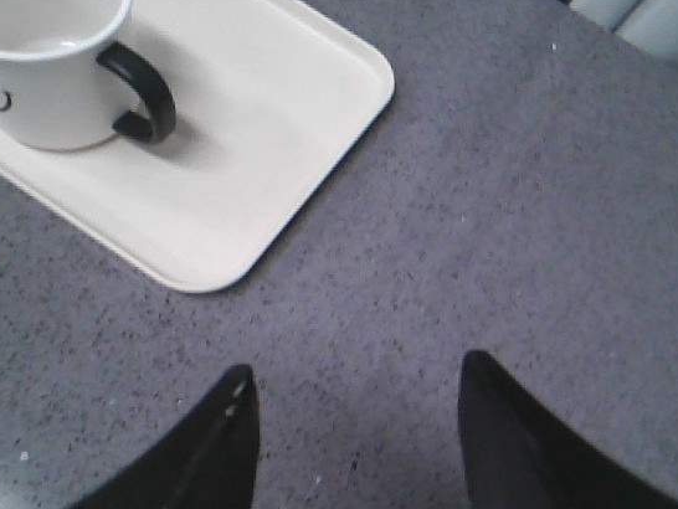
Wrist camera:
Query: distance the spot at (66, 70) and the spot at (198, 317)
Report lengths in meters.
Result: Somewhere around 0.138 meters.
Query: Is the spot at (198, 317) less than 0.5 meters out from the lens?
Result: yes
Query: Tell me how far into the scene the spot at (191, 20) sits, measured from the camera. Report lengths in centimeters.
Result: It's 41.2 centimeters away.
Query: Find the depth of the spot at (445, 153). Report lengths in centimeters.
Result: About 40.7 centimeters from the camera.
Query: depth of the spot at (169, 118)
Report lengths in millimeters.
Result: I'd say 325 millimeters.
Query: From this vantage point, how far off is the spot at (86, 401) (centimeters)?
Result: Its depth is about 30.5 centimeters.
